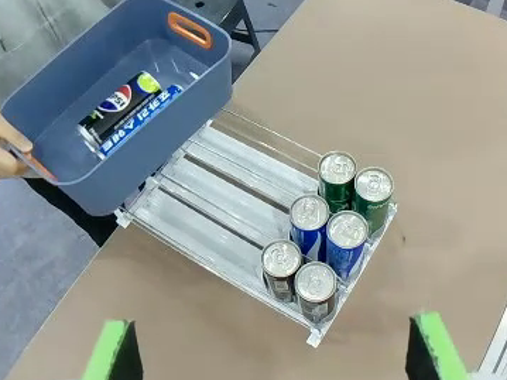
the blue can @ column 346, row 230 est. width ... 0.046m
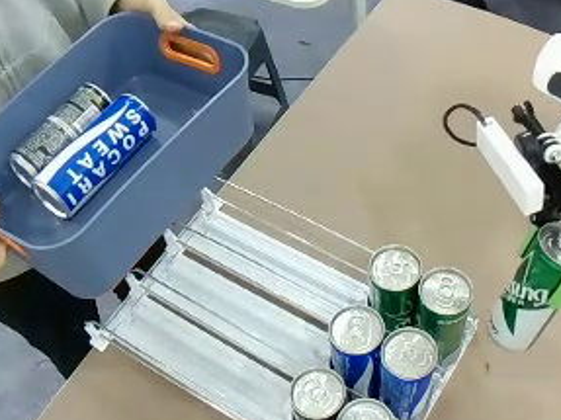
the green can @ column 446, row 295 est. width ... 0.046m
